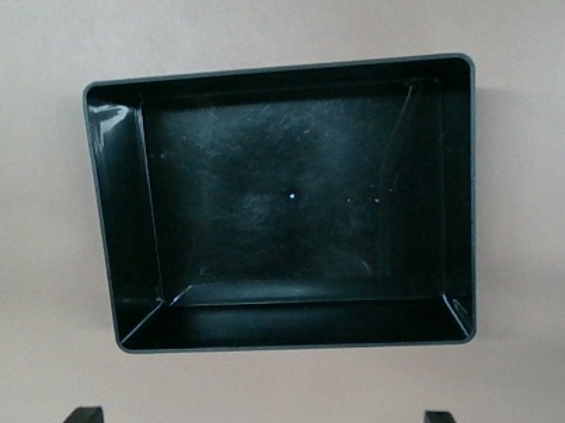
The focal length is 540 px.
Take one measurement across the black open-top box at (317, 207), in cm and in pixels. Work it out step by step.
Real size ≈ 32.5 cm
Edge pixels: (103, 223), (471, 196)
Apparent size = √((471 − 103)² + (223 − 196)²) = 369 px
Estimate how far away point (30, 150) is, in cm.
57.2
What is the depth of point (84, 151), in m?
0.570
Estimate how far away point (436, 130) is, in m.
0.529
